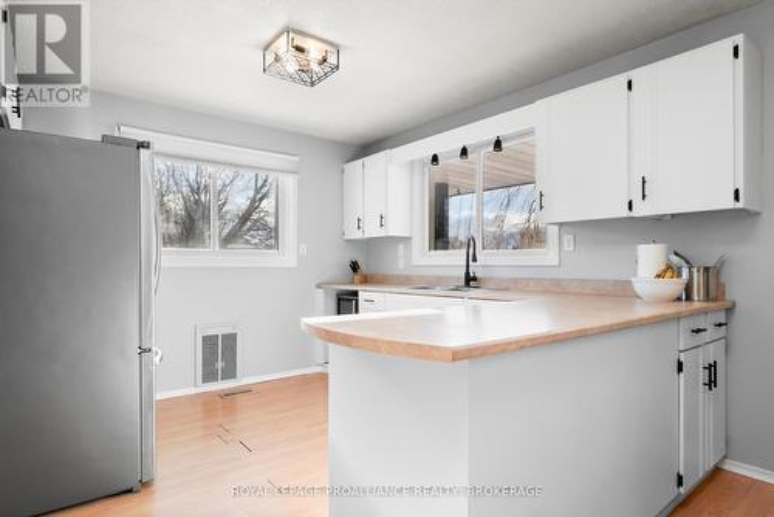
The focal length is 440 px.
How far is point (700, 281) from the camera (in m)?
2.26
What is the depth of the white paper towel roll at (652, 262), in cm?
231.1
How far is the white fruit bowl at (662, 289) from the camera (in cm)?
218.4
